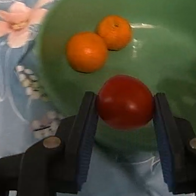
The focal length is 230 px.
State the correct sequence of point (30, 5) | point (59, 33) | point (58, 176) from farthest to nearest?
point (30, 5)
point (59, 33)
point (58, 176)

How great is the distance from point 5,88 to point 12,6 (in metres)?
0.129

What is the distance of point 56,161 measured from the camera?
0.265 ft

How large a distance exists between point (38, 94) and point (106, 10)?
0.444 ft

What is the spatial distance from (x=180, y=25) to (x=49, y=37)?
0.174m

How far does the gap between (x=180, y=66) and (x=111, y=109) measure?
184 mm

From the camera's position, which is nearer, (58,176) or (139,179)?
(58,176)

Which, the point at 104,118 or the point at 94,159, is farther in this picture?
the point at 94,159

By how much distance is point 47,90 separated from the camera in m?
0.166

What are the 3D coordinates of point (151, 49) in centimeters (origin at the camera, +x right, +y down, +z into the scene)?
(6.7, -6.0, 27.8)

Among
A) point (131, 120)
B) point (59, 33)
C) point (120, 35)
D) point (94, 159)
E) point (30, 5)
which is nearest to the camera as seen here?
point (131, 120)

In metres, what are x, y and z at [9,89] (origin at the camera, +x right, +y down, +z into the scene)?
(-0.100, -0.005, 0.248)

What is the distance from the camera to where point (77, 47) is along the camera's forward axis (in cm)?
24.1

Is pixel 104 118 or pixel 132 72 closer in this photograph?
pixel 104 118

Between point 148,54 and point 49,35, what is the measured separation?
0.417ft

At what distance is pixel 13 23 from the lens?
0.275 meters

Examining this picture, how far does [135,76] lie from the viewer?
0.856ft

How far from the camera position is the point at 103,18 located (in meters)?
0.268

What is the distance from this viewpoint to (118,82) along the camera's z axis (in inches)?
4.57

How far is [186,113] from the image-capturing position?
23.6 cm

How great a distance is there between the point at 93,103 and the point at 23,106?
5.62 inches

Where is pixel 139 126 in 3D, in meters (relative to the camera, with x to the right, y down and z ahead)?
(0.021, 0.015, 0.116)

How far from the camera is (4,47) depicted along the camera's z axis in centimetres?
24.1
